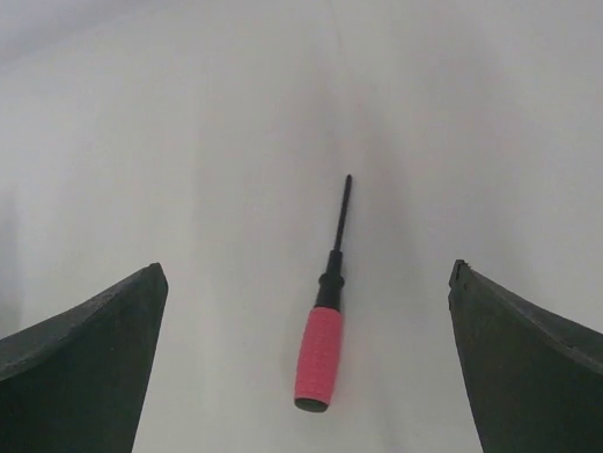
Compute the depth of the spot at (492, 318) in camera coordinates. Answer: 113 mm
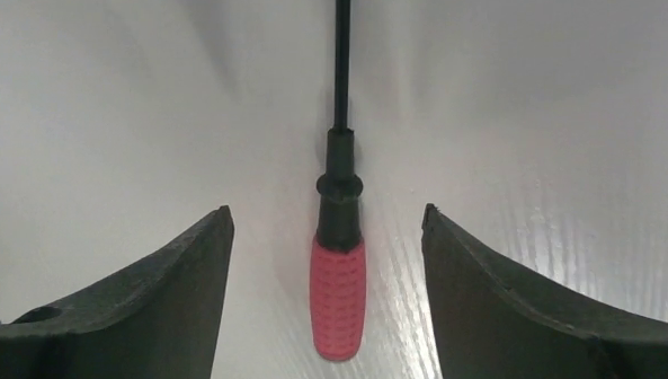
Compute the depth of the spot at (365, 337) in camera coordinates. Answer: 212 mm
